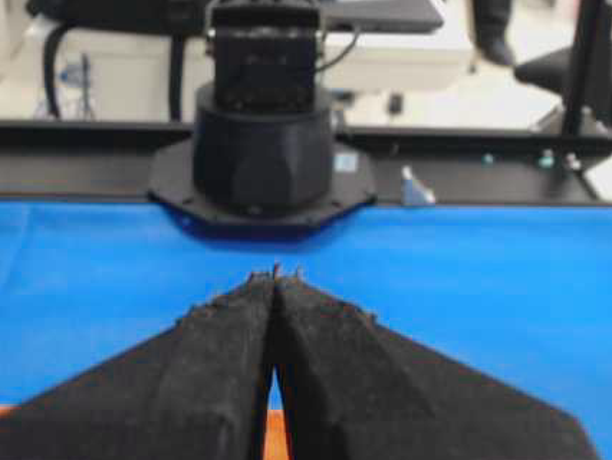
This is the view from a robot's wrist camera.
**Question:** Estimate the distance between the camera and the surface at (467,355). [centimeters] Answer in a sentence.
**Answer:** The surface at (467,355) lies at roughly 64 centimetres from the camera.

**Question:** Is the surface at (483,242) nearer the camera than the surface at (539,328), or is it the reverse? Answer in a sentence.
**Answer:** Between the surface at (483,242) and the surface at (539,328), the lens is nearest to the surface at (539,328).

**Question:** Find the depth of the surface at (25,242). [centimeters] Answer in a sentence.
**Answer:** In this image, the depth of the surface at (25,242) is roughly 76 centimetres.

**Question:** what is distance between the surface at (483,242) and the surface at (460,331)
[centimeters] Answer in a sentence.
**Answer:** distance from the surface at (483,242) to the surface at (460,331) is roughly 14 centimetres

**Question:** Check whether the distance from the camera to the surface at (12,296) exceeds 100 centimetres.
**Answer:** no

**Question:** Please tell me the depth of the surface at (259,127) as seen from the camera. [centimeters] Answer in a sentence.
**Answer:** From the viewpoint of this photo, the surface at (259,127) is 73 centimetres away.

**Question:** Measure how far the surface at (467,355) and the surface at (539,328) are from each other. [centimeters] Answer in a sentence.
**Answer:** The distance of the surface at (467,355) from the surface at (539,328) is about 7 centimetres.

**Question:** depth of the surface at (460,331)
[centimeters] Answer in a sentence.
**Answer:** The scene depth at the surface at (460,331) is 67 centimetres.

